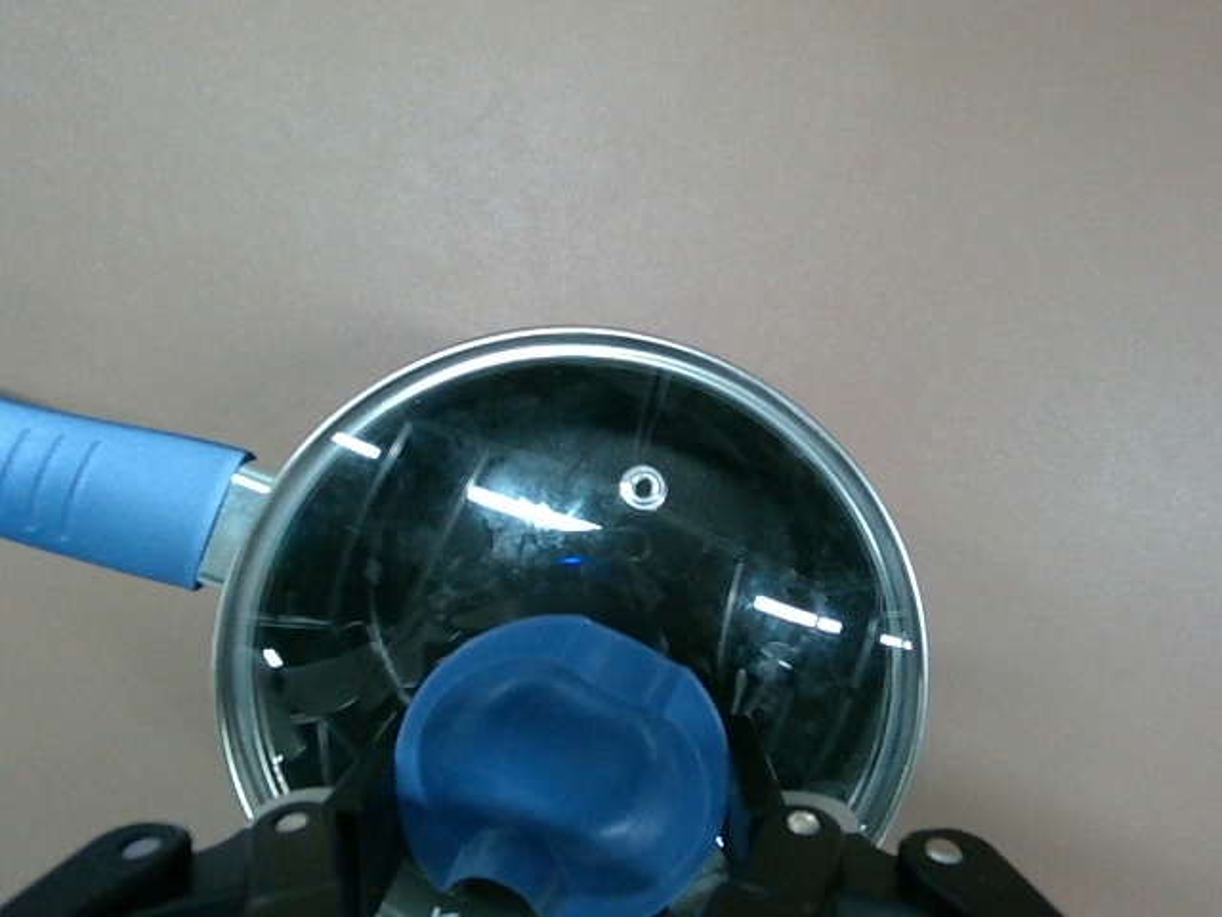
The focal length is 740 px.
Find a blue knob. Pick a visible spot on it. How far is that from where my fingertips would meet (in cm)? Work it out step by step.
Where the fingertips would meet: at (570, 746), depth ≈ 16.4 cm
Blue knob: at (562, 759), depth ≈ 12.9 cm
Ahead = object depth - fingertip depth = 12.9 - 16.4 = -3.5 cm
Right of the fingertips ≈ 0.1 cm
Down from the fingertips ≈ -1.1 cm
Distance = sqrt(ahead^2 + right^2 + down^2) = sqrt((-3.5)^2 + 0.1^2 + (-1.1)^2) = 3.7 cm
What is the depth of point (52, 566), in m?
0.264
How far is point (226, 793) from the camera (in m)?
0.271
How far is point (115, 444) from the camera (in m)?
0.176
